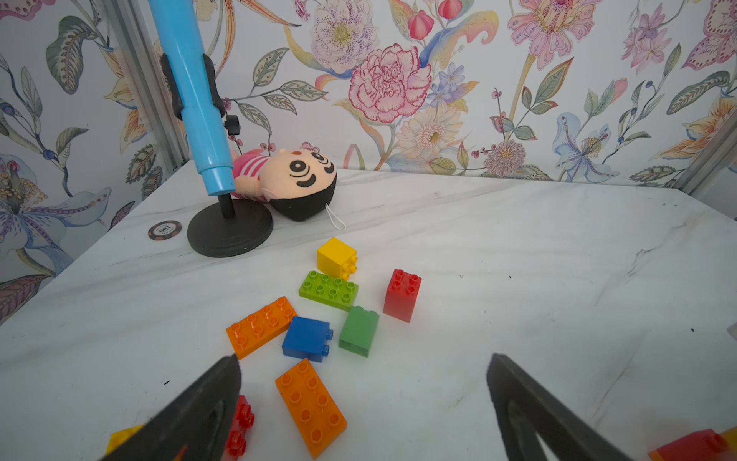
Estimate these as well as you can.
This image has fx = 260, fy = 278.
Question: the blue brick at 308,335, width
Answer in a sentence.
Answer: The real-world width of the blue brick at 308,335 is close to 1.5 in.

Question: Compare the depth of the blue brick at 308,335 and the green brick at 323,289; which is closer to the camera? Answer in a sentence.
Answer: Out of the blue brick at 308,335 and the green brick at 323,289, closest to the camera is the blue brick.

